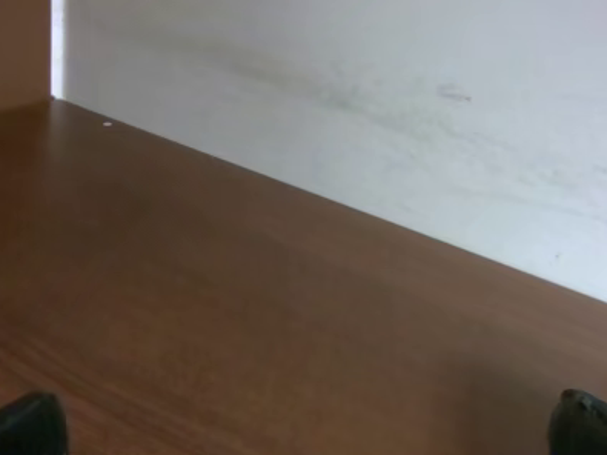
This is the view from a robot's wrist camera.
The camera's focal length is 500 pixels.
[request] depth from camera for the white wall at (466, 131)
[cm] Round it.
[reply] About 57 cm from the camera.
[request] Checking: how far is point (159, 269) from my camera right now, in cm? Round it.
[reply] I'd say 43 cm.
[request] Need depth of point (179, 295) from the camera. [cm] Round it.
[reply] Depth: 40 cm.
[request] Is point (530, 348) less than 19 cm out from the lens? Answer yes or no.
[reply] no
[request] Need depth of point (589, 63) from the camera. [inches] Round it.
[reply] I'd estimate 20 in.
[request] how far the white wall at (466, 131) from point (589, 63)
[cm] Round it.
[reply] Roughly 14 cm in a straight line.
